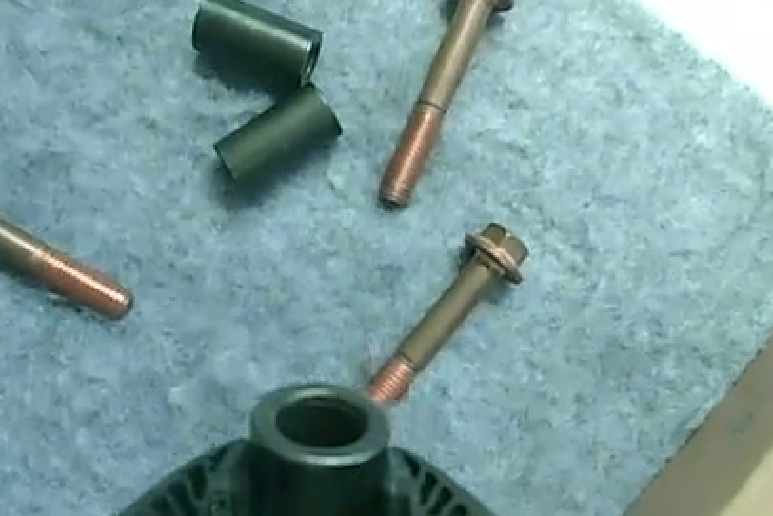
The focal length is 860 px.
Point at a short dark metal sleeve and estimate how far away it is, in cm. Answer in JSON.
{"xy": [246, 40], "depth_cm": 24.5}
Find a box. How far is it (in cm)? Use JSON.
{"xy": [741, 507], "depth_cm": 20.0}
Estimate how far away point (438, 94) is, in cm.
25.1
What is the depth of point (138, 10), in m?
0.26
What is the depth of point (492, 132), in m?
0.26
